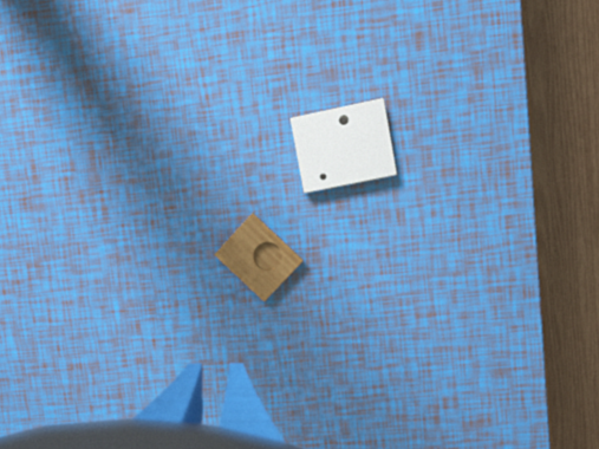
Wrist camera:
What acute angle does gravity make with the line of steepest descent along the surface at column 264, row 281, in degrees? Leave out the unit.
90

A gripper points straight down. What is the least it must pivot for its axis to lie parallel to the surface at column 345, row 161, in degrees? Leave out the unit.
90

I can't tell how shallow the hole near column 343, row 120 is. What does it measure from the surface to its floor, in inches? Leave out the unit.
0.5

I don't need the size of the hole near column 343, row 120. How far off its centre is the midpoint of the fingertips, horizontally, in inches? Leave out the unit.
5.4

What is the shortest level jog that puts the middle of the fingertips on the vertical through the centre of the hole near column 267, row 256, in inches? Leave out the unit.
0.5

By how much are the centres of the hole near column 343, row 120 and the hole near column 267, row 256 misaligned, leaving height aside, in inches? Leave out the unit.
5.2

